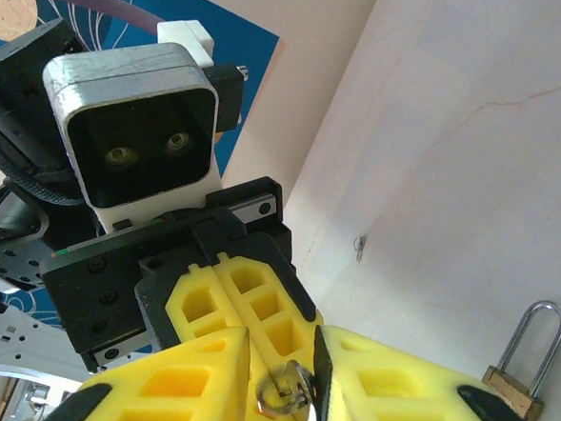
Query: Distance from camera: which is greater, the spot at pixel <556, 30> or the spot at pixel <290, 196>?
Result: The spot at pixel <290, 196>.
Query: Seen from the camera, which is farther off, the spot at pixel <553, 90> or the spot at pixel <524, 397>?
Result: The spot at pixel <553, 90>.
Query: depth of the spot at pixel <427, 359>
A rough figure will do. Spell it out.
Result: Twenty-seven centimetres.
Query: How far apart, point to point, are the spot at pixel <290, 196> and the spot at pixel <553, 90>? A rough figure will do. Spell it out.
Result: Fifty centimetres.
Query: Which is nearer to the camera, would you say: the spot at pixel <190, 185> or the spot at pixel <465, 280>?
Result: The spot at pixel <190, 185>.
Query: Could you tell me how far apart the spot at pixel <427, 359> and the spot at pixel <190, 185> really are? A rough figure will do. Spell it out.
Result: Twenty-two centimetres.
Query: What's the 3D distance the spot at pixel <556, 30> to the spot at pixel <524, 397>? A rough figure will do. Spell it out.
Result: Twenty-five centimetres.
